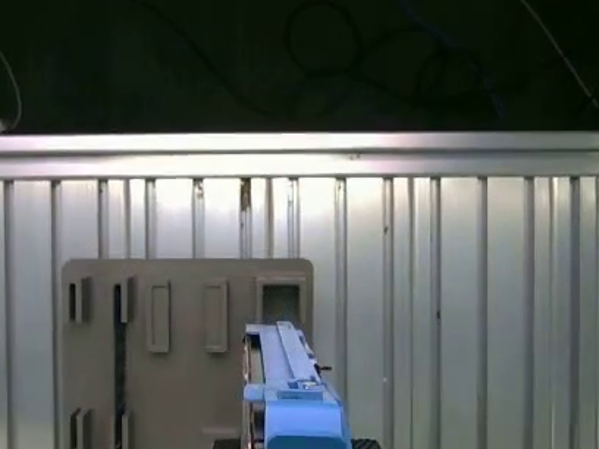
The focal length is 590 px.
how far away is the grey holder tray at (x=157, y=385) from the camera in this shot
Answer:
0.470 metres
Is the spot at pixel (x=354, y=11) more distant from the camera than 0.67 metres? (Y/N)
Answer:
Y
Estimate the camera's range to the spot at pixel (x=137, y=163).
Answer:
0.482 metres
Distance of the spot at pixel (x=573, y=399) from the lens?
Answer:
0.505 metres
